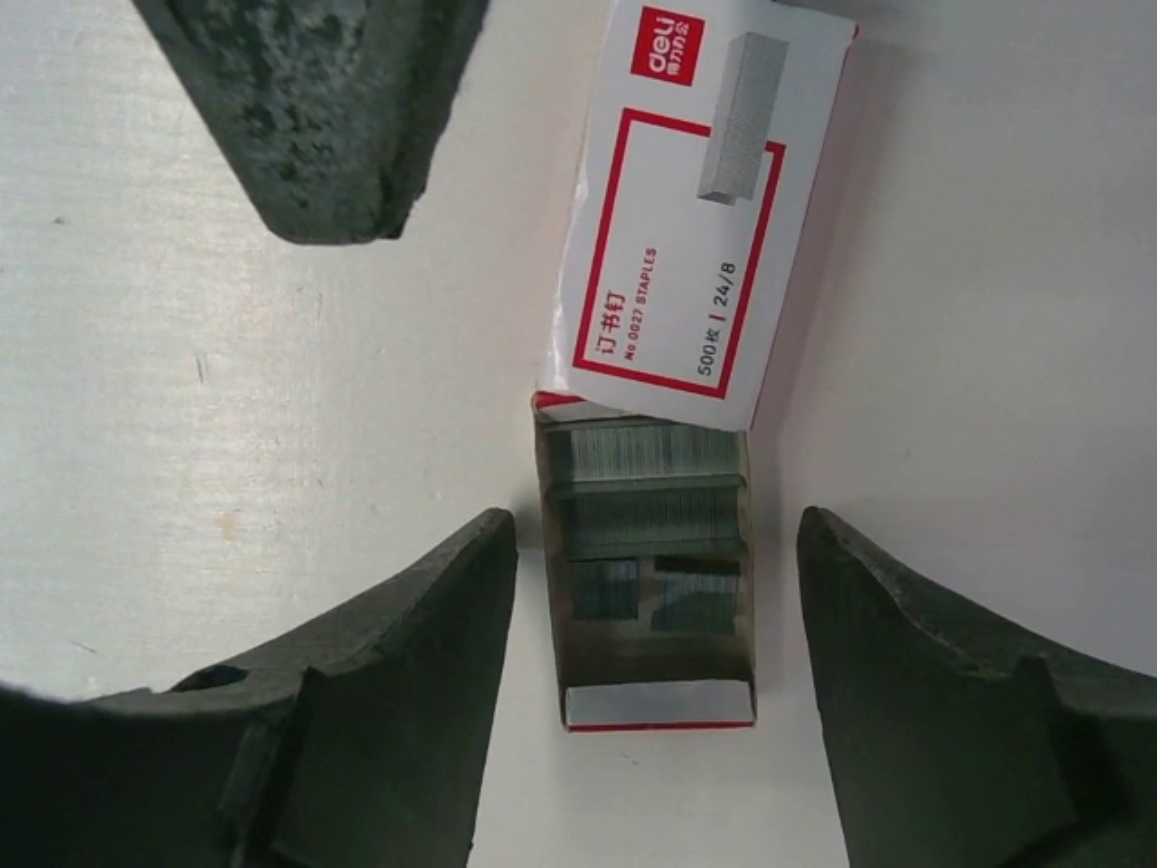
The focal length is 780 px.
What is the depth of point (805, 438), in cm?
14.9
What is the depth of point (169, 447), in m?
0.148
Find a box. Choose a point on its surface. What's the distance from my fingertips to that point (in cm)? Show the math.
Where the fingertips would meet: pixel (655, 524), depth ~ 14.9 cm
Box: pixel (718, 67), depth ~ 12.3 cm
Forward = object depth - fingertip depth = 12.3 - 14.9 = -2.6 cm
Right of the fingertips ~ 1.0 cm
Down from the fingertips ~ -7.5 cm
Distance = sqrt(forward**2 + right**2 + down**2) = sqrt((-2.6)**2 + 1.0**2 + (-7.5)**2) = 8.0 cm
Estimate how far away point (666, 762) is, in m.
0.165
